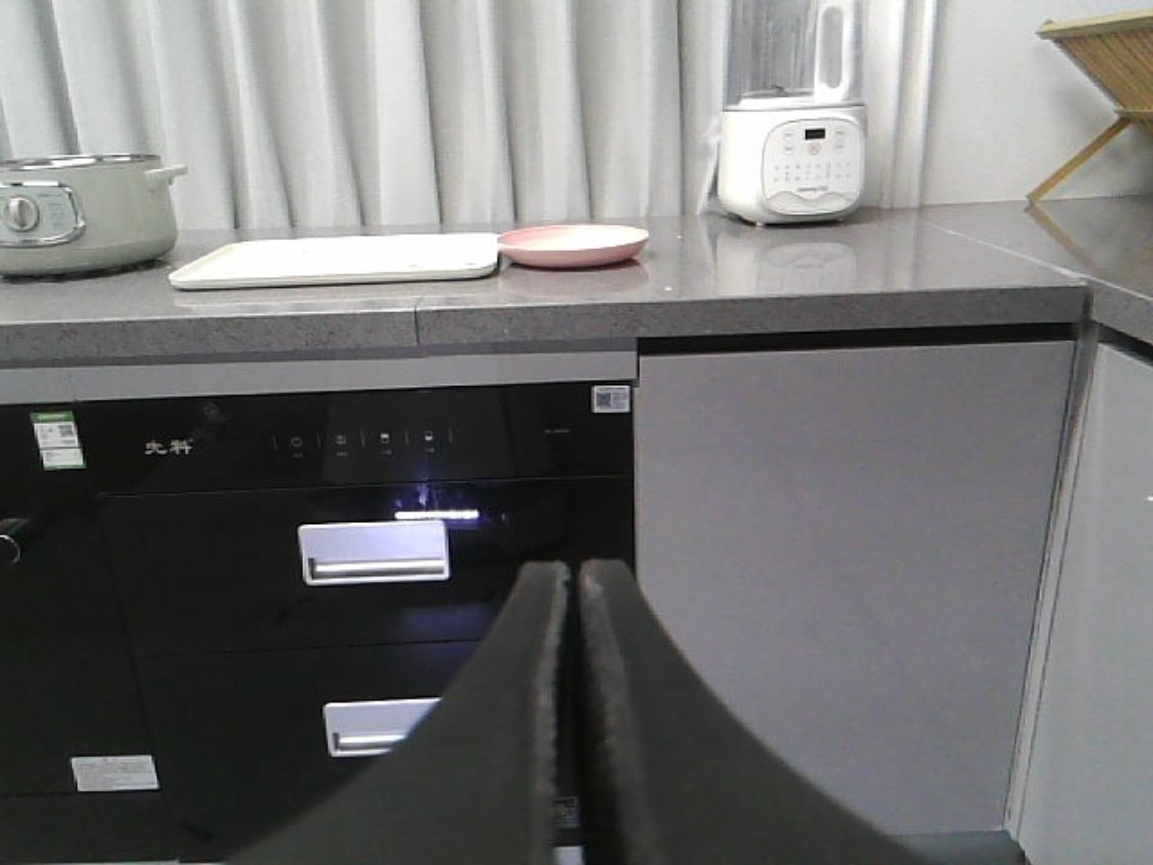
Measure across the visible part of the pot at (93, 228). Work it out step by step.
Real size ≈ 13.8 cm
Endpoints: (91, 156), (95, 270)
Apparent size = √((95 − 91)² + (270 − 156)²) = 114 px
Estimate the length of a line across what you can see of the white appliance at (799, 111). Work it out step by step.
Real size ≈ 20.4 cm
Endpoints: (723, 111), (865, 111)
Apparent size = 865 − 723 = 142 px
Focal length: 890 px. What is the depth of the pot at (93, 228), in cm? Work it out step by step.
Distance = focal length × real size / apparent size = 890 × 13.8 / 114 = 107.7 cm
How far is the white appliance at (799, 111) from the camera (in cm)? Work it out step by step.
Distance = focal length × real size / apparent size = 890 × 20.4 / 142 = 127.9 cm
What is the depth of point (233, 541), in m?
1.015
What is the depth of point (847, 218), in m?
1.393
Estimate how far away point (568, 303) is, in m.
0.916
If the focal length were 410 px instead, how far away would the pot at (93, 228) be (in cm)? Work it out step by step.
Distance = focal length × real size / apparent size = 410 × 13.8 / 114 = 49.6 cm
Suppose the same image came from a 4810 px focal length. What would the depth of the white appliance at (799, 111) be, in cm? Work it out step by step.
Distance = focal length × real size / apparent size = 4810 × 20.4 / 142 = 691.0 cm
